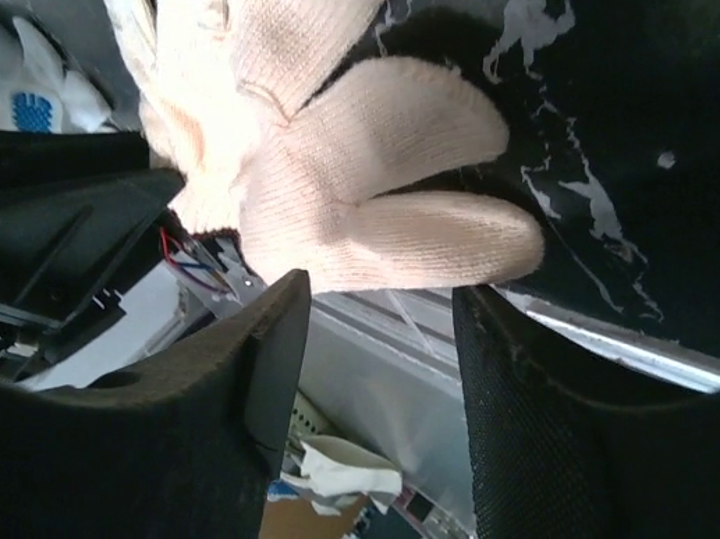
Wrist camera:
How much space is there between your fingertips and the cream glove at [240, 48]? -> 7.0 cm, roughly.
